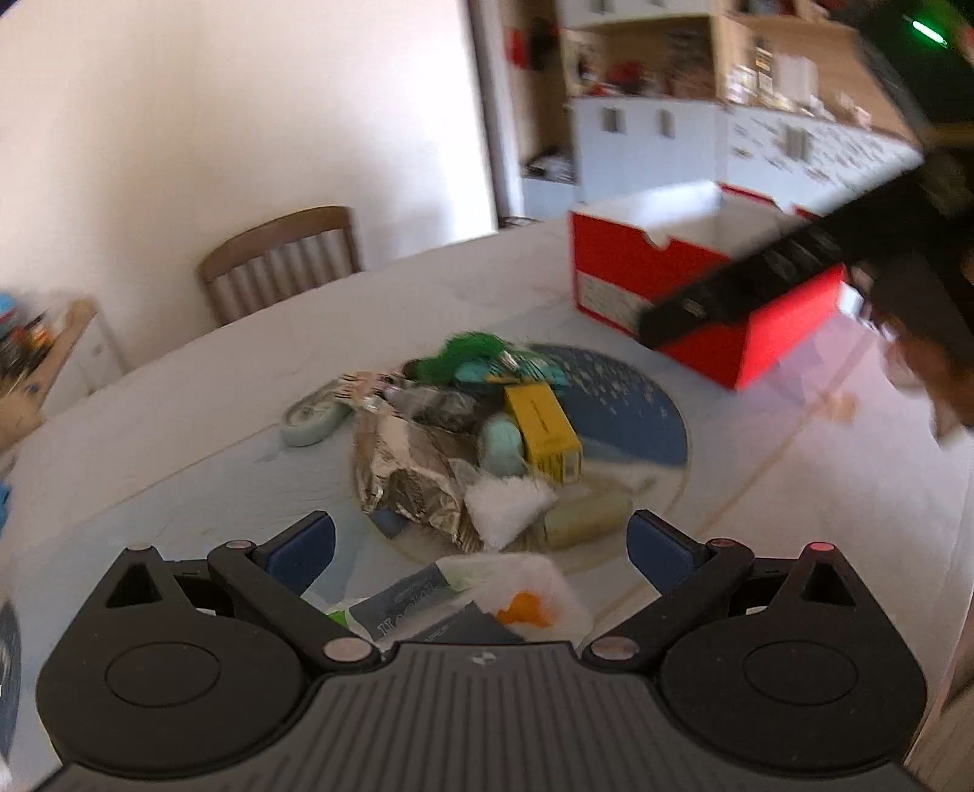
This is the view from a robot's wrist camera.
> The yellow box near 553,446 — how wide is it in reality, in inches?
1.2 in
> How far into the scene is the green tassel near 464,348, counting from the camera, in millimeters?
335 mm
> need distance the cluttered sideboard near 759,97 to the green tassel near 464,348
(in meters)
2.161 m
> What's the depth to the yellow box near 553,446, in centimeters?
26.9 cm
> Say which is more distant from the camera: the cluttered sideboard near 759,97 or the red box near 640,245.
the cluttered sideboard
